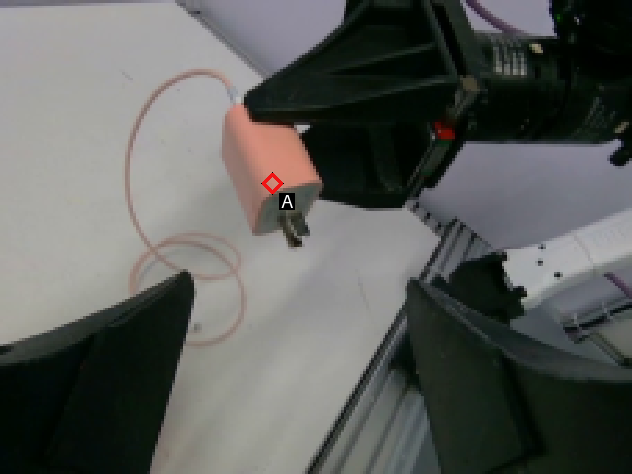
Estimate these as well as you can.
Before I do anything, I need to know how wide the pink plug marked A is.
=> 0.034 m wide.
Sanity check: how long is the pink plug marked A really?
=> 0.056 m.
